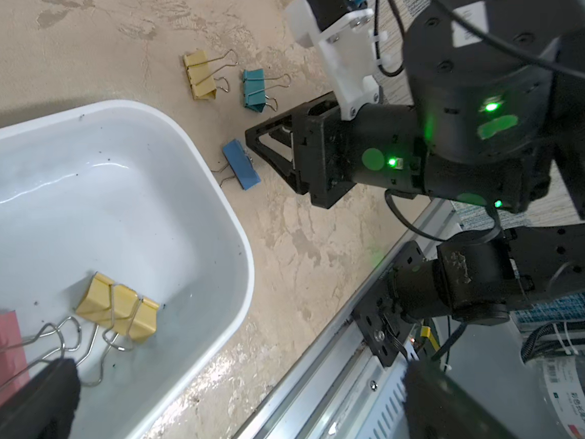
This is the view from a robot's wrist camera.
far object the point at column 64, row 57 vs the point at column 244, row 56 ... point at column 244, row 56
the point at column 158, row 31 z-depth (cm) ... 34.5
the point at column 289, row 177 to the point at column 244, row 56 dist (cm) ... 22.0
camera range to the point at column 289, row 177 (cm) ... 30.5
